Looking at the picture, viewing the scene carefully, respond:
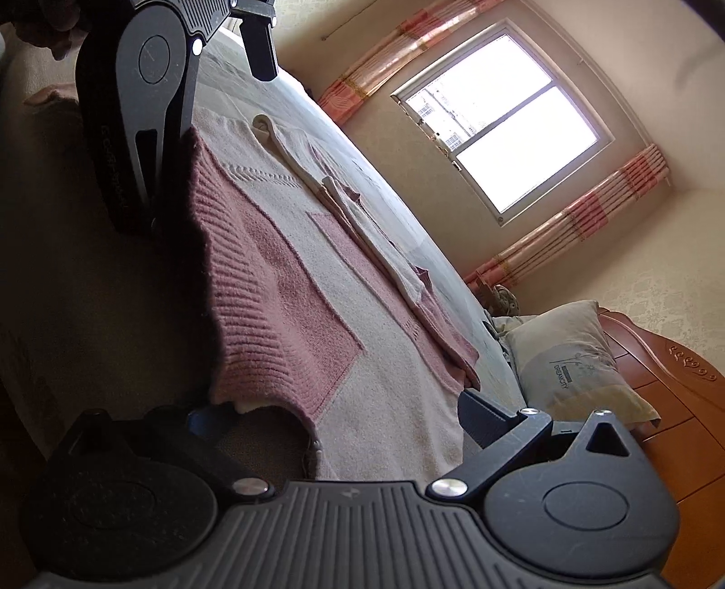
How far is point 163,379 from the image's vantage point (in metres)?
0.118

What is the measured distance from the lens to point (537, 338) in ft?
3.326

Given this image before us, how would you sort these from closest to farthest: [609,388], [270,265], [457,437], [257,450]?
[257,450] → [270,265] → [457,437] → [609,388]

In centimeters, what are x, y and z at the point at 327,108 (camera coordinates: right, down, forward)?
(-17.5, -154.0, 222.7)

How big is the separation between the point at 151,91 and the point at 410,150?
263.4cm

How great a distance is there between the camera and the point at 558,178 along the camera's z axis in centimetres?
214.0

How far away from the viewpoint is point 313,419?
0.163 m

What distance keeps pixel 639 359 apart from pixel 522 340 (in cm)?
51.1

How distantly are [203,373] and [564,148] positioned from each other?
2973 millimetres

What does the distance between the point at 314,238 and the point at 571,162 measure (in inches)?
108.31

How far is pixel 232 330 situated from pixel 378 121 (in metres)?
2.733

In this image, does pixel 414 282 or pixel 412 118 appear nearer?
pixel 414 282

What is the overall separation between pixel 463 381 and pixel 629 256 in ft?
7.490

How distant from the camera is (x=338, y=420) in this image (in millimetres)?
180

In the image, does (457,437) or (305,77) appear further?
(305,77)

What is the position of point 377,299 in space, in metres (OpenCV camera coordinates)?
(0.028, -0.013, 0.346)

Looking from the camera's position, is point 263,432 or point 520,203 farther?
point 520,203

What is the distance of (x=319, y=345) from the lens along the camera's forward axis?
21.5 centimetres

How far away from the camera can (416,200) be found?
96.38 inches

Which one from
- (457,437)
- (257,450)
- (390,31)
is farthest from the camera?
(390,31)

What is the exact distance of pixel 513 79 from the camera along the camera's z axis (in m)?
2.055

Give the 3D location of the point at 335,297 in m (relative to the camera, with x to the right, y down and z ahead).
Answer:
(-0.012, -0.011, 0.272)

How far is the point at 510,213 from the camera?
2.330 meters
